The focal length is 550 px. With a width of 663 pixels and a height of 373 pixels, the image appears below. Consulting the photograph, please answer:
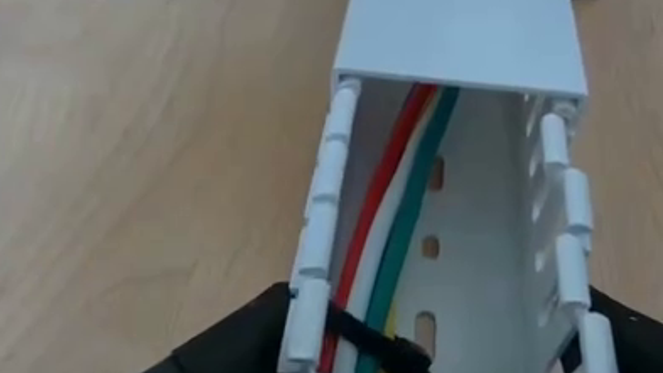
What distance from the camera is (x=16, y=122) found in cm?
14.3

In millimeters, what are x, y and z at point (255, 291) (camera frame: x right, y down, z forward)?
(-16, 22, 117)

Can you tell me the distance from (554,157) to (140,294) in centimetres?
8.7

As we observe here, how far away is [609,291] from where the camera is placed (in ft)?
0.368

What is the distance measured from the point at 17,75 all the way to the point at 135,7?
3.8 cm

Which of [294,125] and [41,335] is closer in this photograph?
[41,335]

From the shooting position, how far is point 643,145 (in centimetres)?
13.6

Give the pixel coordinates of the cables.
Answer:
[383, 223]

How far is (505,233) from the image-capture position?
121 millimetres

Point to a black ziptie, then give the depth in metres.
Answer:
[388,360], 0.098 metres

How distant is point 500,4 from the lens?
12.1 centimetres

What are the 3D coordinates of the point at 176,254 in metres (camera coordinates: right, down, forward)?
(-0.033, 0.015, 0.122)

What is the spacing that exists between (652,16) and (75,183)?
17.4cm

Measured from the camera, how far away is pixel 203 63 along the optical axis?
156 mm

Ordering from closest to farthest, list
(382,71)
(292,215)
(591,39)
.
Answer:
1. (382,71)
2. (292,215)
3. (591,39)

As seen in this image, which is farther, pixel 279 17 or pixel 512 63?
pixel 279 17

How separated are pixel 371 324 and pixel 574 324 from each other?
0.036 metres

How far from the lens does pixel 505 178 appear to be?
130mm

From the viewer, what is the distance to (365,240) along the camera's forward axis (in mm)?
110
